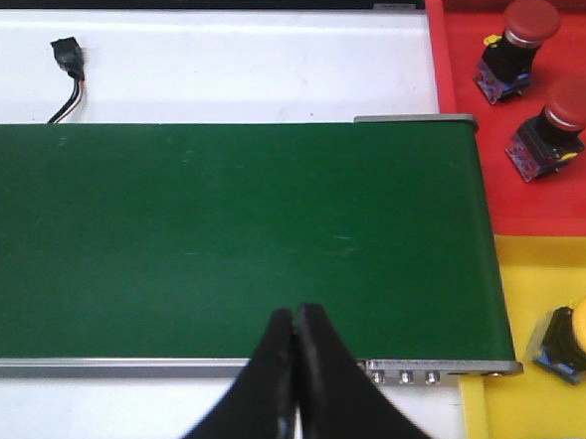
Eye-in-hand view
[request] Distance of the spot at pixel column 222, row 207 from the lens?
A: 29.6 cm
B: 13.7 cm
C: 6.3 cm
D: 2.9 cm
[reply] A
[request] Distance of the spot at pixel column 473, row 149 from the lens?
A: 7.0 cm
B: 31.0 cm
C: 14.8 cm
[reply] B
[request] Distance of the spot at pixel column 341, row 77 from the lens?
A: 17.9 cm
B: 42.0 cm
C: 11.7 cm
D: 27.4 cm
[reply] B
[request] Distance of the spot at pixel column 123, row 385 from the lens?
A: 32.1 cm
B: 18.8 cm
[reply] A
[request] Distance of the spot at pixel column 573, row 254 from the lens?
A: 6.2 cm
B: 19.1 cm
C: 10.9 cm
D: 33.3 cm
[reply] D
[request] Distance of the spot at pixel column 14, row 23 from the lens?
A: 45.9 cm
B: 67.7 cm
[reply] A
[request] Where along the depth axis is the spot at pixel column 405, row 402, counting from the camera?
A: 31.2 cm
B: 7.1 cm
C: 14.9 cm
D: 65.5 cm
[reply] A
